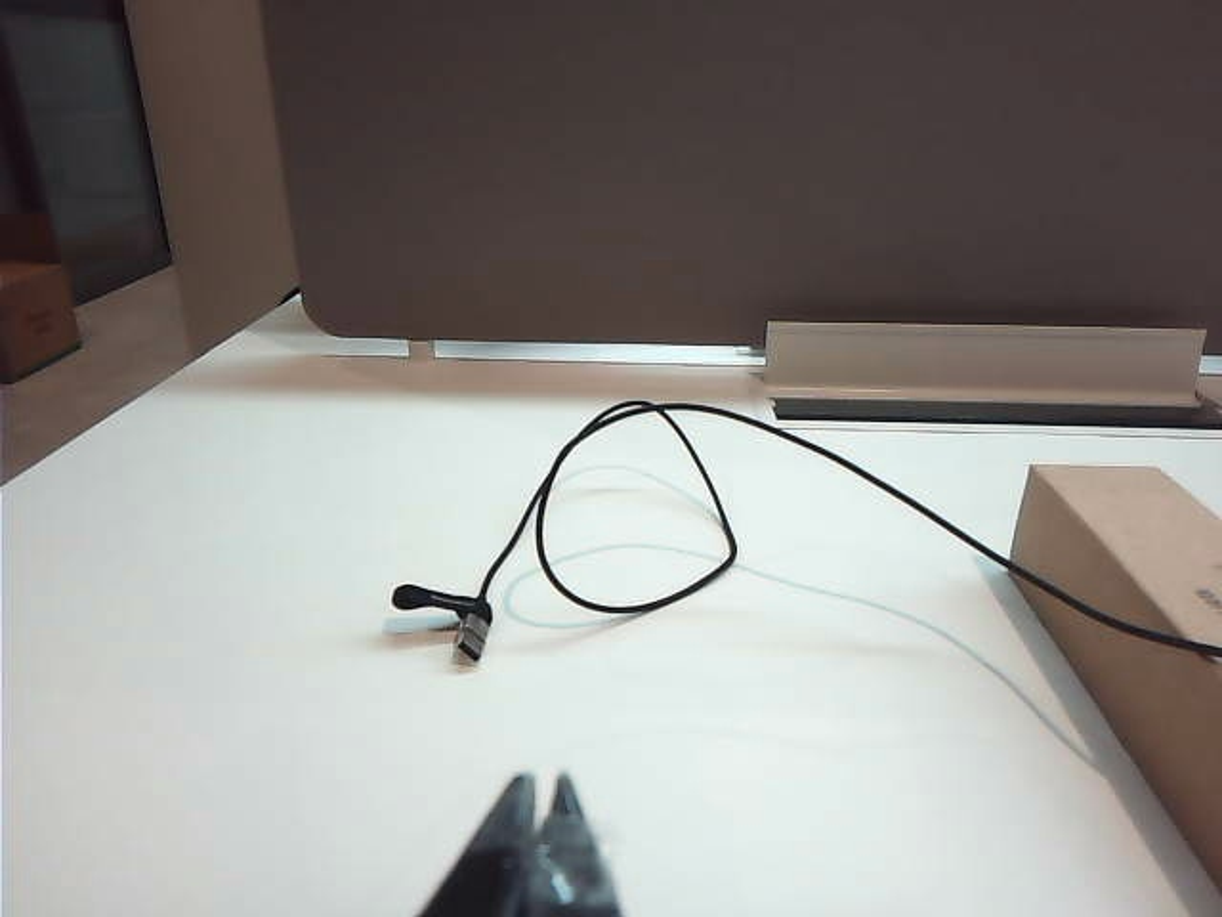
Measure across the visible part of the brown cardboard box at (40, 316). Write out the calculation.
Real span ~ 36.5 cm
Opposite edges: (40, 264), (40, 365)
Span in pixels = 365 - 264 = 101 px
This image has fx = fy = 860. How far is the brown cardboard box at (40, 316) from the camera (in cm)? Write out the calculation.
Depth = focal length * real span / span in pixels = 860 * 36.5 / 101 = 310.8 cm
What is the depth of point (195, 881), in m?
0.29
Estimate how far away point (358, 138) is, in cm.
74.8
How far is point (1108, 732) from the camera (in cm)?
36.3
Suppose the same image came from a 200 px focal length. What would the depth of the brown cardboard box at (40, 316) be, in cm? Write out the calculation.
Depth = focal length * real span / span in pixels = 200 * 36.5 / 101 = 72.3 cm
